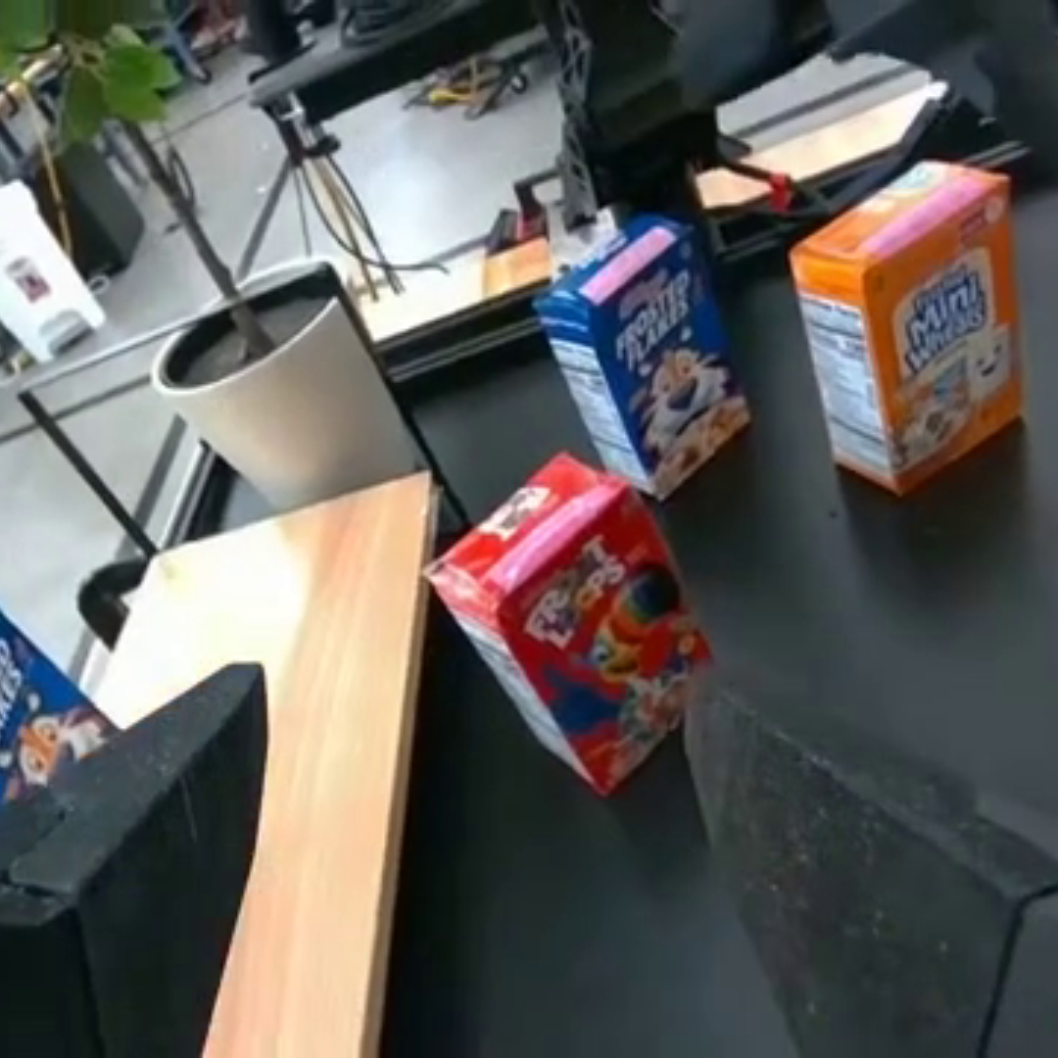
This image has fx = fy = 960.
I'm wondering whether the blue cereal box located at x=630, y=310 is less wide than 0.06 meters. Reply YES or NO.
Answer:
NO
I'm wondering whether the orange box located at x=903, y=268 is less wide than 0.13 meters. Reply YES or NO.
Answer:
YES
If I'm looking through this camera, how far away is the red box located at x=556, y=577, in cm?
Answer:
33.6
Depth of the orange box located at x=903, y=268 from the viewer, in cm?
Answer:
36.9
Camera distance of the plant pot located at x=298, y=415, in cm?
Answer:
53.6
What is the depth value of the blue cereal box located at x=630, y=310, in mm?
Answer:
445
